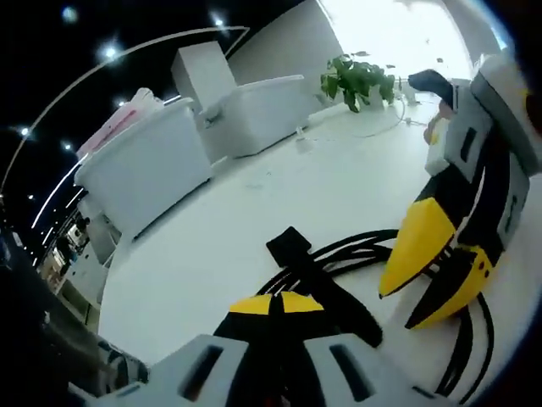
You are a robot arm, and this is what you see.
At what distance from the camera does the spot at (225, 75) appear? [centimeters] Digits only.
225.3

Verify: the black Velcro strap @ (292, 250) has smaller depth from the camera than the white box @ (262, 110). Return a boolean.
true

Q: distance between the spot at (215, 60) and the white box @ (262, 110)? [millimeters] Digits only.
2699

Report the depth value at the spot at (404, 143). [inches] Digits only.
10.3

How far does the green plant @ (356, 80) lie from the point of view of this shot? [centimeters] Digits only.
63.7

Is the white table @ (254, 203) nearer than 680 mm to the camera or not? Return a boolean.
true

